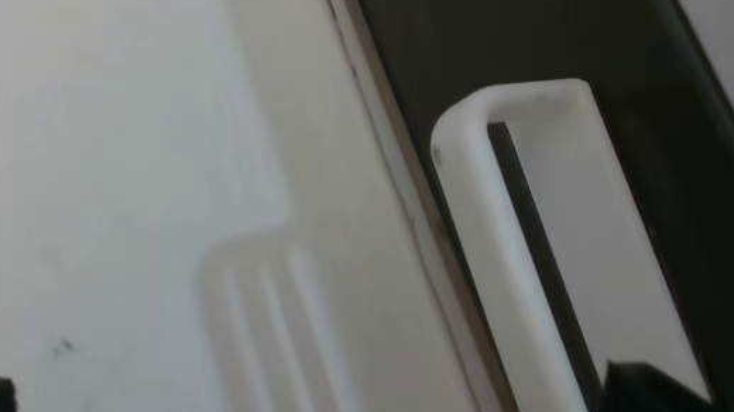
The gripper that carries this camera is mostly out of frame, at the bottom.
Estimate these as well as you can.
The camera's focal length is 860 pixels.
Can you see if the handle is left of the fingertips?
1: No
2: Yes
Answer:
1
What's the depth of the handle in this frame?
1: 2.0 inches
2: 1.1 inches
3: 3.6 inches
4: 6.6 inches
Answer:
4
